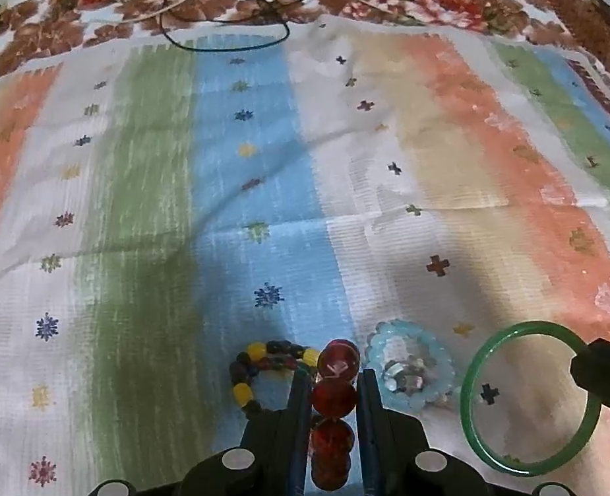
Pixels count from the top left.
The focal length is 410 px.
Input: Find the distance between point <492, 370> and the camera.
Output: 27.4cm
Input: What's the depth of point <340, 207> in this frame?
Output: 35.9cm
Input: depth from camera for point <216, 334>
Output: 28.6cm
